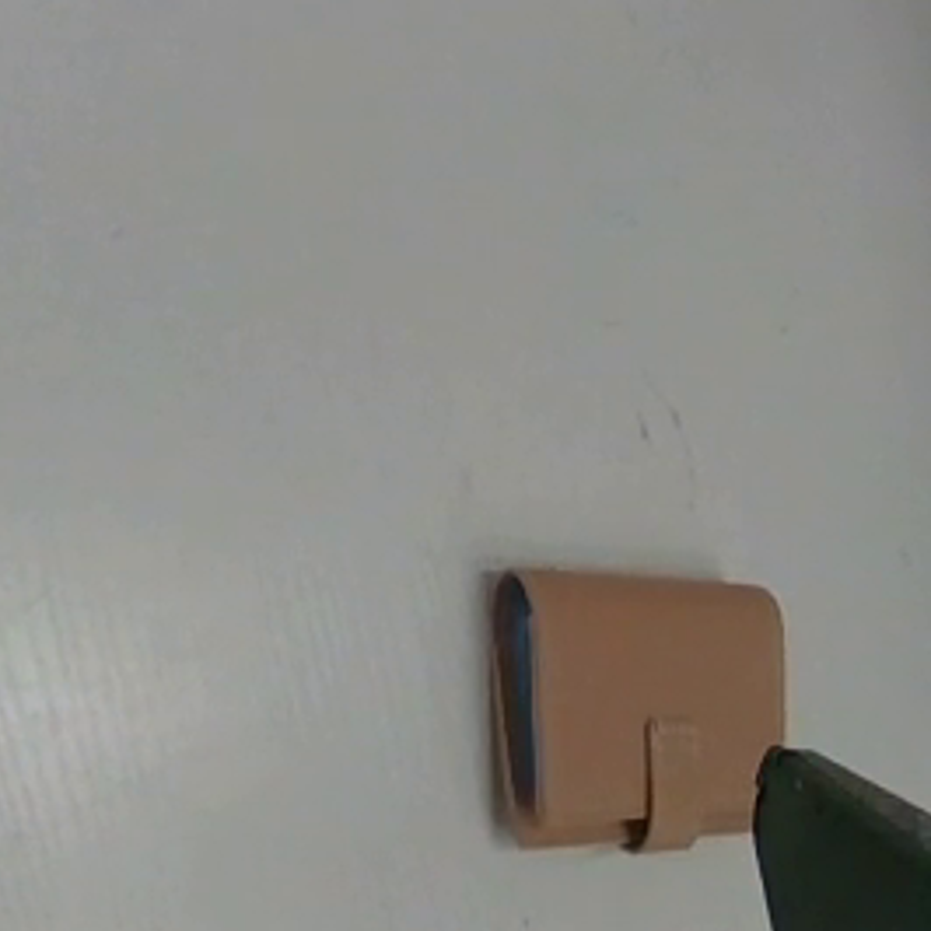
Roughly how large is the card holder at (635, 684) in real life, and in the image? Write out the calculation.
Real span ≈ 7.9 cm
Edge pixels: (637, 579), (637, 848)
Span in pixels = 848 - 579 = 269 px
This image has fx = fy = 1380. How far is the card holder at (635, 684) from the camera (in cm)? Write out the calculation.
Depth = focal length * real span / span in pixels = 1380 * 7.9 / 269 = 40.5 cm
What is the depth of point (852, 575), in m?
0.492
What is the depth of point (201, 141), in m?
0.349
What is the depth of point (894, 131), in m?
0.532
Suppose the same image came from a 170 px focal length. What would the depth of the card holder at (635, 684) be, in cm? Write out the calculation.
Depth = focal length * real span / span in pixels = 170 * 7.9 / 269 = 5.0 cm
